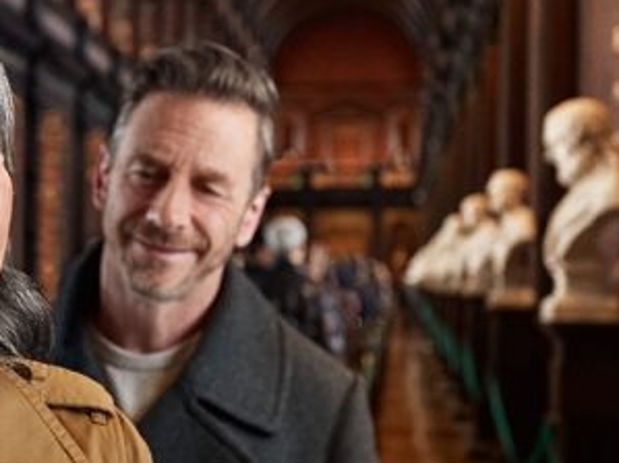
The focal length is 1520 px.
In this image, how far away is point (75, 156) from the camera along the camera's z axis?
772 inches

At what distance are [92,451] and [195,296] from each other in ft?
2.04

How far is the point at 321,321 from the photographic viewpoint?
637 centimetres

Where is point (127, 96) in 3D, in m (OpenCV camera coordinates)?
(-0.23, -0.17, 1.90)

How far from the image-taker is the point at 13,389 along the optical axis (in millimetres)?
1257

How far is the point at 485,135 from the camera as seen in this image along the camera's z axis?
1430 centimetres

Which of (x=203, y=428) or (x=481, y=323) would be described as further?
(x=481, y=323)

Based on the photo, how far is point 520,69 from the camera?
999 centimetres

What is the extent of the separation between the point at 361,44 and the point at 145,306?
44.1 meters

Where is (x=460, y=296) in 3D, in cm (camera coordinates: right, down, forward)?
(128, 55, 1319)

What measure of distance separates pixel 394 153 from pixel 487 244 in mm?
35232

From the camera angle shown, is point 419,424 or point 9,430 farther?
point 419,424

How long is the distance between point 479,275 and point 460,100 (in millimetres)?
11607

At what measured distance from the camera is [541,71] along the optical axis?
745cm

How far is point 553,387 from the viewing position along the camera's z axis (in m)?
5.24

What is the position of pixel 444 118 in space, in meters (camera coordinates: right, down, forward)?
(2.33, -1.98, 26.79)

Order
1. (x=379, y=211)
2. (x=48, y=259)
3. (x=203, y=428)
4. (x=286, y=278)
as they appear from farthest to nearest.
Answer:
1. (x=379, y=211)
2. (x=48, y=259)
3. (x=286, y=278)
4. (x=203, y=428)

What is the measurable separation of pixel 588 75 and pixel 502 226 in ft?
4.32

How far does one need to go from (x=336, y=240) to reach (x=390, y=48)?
6.38 meters

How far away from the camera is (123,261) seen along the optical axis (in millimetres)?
1813

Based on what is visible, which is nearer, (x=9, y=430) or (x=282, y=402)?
(x=9, y=430)

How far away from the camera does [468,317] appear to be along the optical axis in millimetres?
12017

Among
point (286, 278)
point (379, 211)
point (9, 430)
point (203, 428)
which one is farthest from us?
point (379, 211)
